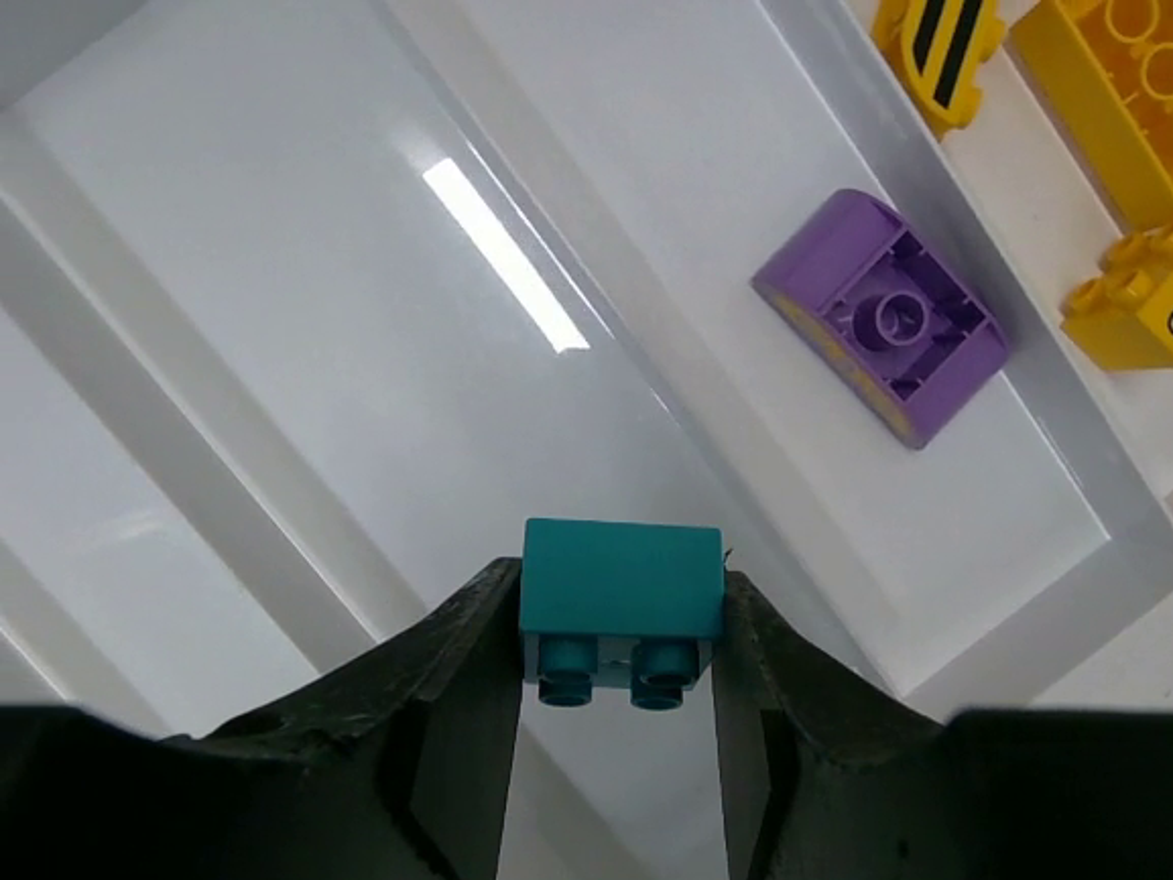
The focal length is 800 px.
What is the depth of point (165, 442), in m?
0.200
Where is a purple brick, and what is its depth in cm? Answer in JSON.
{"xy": [856, 283], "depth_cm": 19.0}
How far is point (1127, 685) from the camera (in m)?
0.234
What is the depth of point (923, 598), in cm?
22.1
